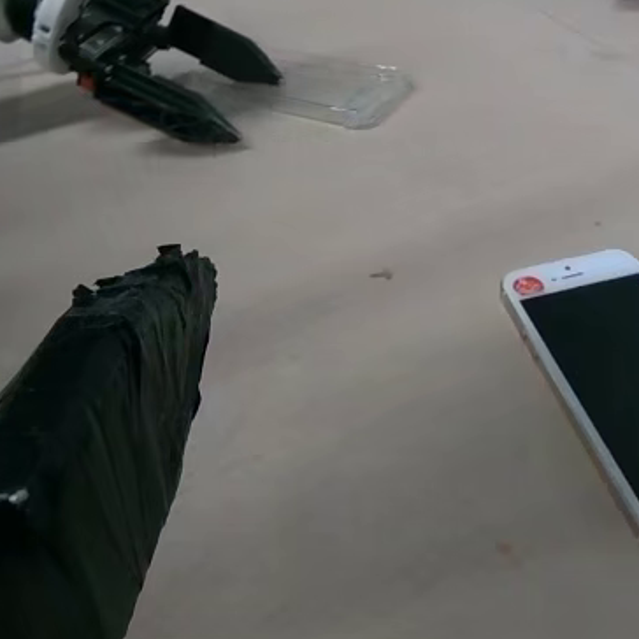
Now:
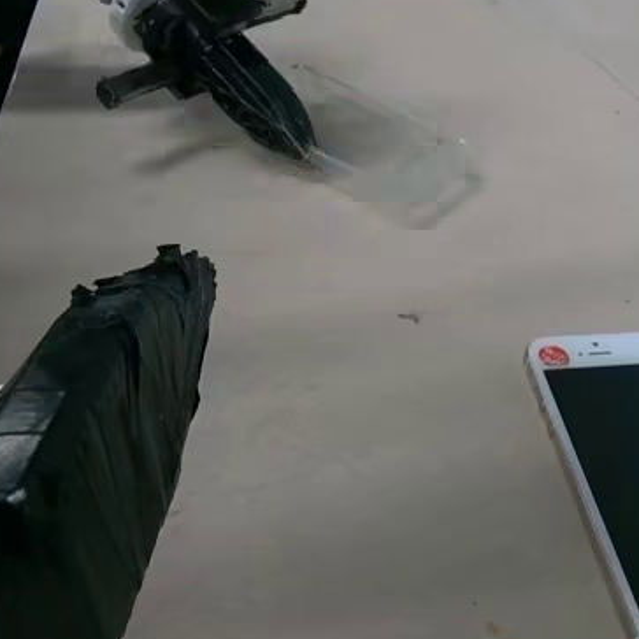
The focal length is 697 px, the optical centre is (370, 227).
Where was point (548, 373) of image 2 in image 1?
[525, 302]
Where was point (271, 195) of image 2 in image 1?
[232, 184]
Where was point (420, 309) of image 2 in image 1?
[390, 266]
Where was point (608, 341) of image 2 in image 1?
[579, 263]
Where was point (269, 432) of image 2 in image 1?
[260, 405]
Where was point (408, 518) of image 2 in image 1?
[406, 460]
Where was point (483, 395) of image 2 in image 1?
[465, 335]
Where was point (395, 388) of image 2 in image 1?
[378, 343]
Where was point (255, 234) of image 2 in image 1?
[222, 223]
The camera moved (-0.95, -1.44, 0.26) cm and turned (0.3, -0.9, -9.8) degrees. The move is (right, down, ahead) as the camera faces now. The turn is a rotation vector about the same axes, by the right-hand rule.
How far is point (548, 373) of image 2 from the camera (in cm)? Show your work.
Same point in image 1: (525, 302)
Lens distortion: small
Without the rotation = (525, 302) rotated by (-0.3, 0.9, 9.8) degrees = (521, 332)
Disparity in y = 332 - 373 = -41 px
Pixels from centre = 332 - 227 = 105 px
Depth = (focal length * move down - pixels from centre * move ahead) / disparity = (697 * (-1.44) - 105 * 0.26) / (-41) = (-1003.68 - 27.3) / (-41) = -1030.98 / (-41) = 25.1 cm
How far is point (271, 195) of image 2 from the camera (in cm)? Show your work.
Same point in image 1: (232, 184)
Lens distortion: small
Without the rotation = (232, 184) rotated by (-0.3, 0.9, 9.8) degrees = (252, 166)
Disparity in y = 166 - 195 = -29 px
Pixels from centre = 166 - 227 = -61 px
Depth = (focal length * move down - pixels from centre * move ahead) / disparity = (697 * (-1.44) - (-61) * 0.26) / (-29) = (-1003.68 - (-15.86)) / (-29) = -987.82 / (-29) = 34.1 cm
